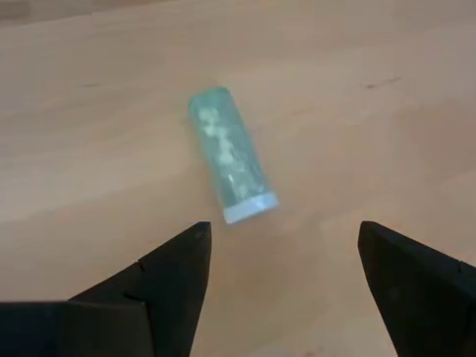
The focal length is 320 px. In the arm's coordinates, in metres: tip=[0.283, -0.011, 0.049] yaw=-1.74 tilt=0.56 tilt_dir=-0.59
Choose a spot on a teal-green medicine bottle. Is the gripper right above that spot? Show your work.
Teal-green medicine bottle: pixel (247, 197)
Where the gripper would land: (245, 236)
Offset right in the image ≈ -0.003 m
Offset up in the image ≈ 0.018 m
Image right, in the arm's axes = (cos(yaw), sin(yaw)) = (cos(-1.74), sin(-1.74)) = (-0.168, -0.986)
Image up, in the arm's axes = (-sin(yaw), cos(yaw)) = (0.986, -0.168)
Move = offset right · image right + offset up · image up = -0.003 · (-0.168, -0.986) + 0.018 · (0.986, -0.168) = (0.018, 0.000) m
New position = tip + move = (0.283, -0.011) + (0.018, 0.000) = (0.301, -0.011) m
Distance to move = √(0.018² + 0.000²) = 0.018 m
Lined up (within 0.02 m)? 0.018 < 0.02, so yes
